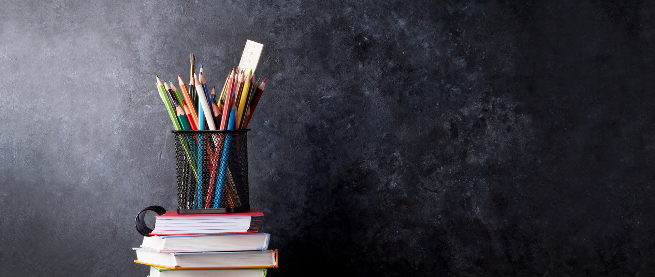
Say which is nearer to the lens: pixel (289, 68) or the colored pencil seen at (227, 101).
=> The colored pencil seen at (227, 101) is closer to the camera.
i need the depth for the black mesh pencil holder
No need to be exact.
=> Around 63 centimetres.
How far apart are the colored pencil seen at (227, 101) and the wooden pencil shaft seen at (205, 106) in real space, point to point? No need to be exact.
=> It comes to 3 centimetres.
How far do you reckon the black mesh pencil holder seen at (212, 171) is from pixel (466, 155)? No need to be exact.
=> About 41 centimetres.
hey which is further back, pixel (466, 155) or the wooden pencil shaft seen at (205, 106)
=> I'd go with pixel (466, 155).
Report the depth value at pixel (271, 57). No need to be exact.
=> Somewhere near 82 centimetres.
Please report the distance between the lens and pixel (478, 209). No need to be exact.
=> Approximately 80 centimetres.
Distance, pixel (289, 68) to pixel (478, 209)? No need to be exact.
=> approx 38 centimetres
